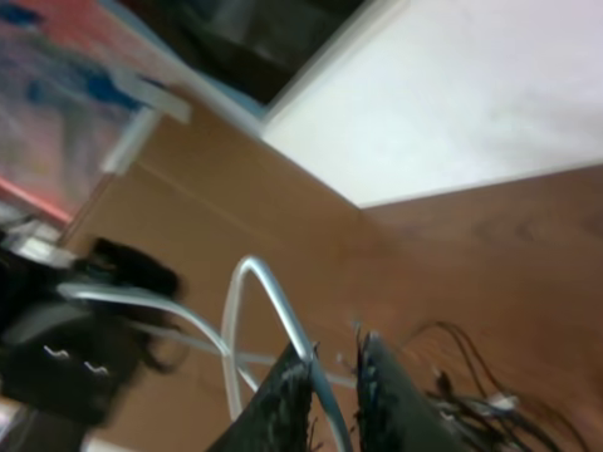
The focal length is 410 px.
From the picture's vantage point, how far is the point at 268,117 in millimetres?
1031

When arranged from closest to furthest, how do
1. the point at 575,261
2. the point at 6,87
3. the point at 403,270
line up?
the point at 575,261
the point at 403,270
the point at 6,87

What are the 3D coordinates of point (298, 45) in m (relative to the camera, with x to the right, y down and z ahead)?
(-0.005, -0.340, 0.766)

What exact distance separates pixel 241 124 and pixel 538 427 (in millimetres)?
919

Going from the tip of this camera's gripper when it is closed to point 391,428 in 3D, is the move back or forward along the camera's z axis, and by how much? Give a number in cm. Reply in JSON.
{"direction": "back", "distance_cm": 3.5}

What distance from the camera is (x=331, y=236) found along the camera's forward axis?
1162mm

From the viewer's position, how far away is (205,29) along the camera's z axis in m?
0.929

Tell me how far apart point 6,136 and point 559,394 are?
3.658ft

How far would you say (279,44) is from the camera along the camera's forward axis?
0.797 metres

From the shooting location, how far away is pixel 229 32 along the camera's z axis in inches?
33.76

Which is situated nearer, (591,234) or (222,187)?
(591,234)

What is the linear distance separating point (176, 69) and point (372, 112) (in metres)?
0.573

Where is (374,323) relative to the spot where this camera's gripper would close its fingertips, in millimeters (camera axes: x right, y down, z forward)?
(143, 161, 717)

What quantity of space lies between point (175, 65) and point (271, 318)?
694 mm

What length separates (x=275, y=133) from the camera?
1039 millimetres

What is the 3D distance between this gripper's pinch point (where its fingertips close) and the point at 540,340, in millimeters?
501

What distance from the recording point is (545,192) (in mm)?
606

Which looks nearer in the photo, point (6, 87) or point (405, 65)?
point (405, 65)

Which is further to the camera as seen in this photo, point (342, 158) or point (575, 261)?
point (342, 158)

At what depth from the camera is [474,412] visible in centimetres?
51.3

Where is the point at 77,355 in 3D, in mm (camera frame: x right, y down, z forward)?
(-122, 71, 229)

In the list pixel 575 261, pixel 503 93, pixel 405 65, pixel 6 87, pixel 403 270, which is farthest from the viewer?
pixel 6 87

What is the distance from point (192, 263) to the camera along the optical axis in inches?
40.47

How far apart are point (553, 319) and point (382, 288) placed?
397 mm

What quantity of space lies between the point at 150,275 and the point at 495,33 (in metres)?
0.459

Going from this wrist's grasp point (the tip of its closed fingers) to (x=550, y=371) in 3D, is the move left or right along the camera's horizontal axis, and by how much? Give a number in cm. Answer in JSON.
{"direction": "right", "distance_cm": 28.5}

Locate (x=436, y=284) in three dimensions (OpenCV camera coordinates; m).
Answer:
(0.241, 0.104, 0.715)
